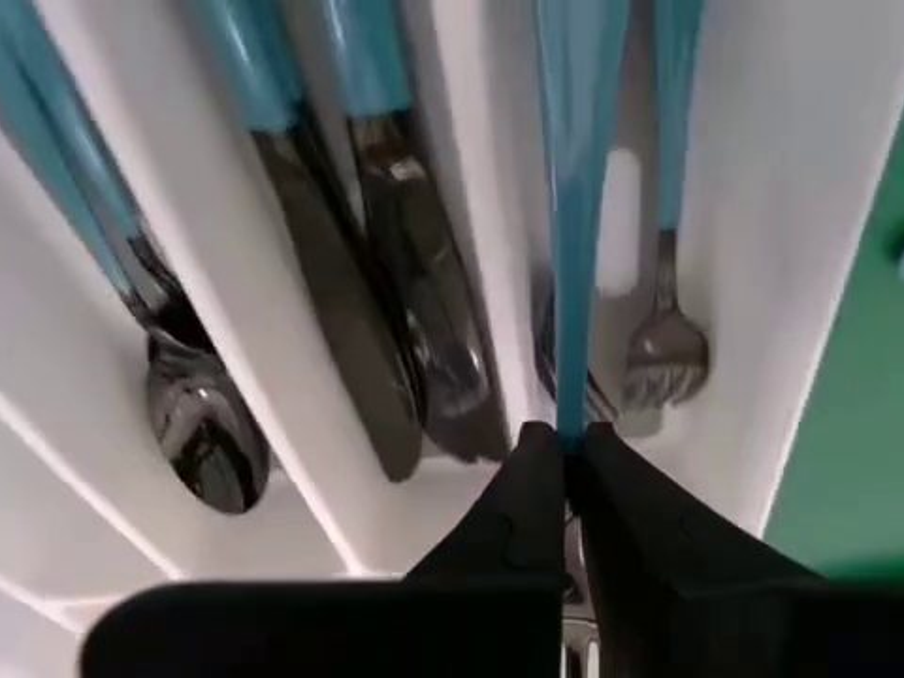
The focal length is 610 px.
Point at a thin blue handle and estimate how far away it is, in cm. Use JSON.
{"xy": [274, 95], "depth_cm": 11.8}
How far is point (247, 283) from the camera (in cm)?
13.4
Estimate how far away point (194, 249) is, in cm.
12.1
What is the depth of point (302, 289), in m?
0.15
